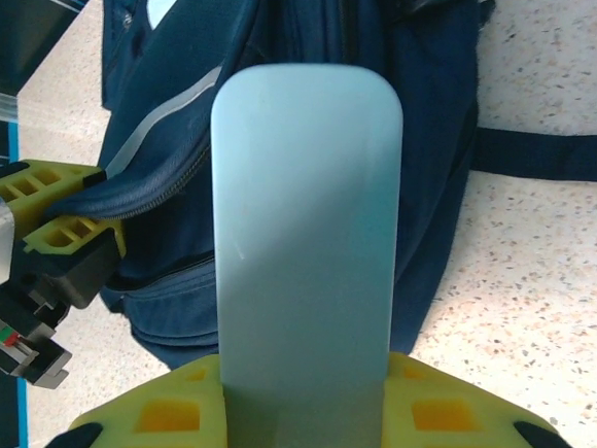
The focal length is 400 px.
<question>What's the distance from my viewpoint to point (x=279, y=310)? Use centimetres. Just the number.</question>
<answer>7.5</answer>
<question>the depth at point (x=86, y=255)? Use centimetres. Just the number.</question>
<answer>18.6</answer>
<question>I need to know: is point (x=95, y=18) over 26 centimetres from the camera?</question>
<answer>Yes</answer>
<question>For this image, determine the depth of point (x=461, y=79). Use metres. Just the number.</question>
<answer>0.197</answer>
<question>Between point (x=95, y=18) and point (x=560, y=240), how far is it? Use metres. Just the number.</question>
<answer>0.623</answer>
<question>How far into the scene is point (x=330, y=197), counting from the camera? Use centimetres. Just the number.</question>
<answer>7.1</answer>
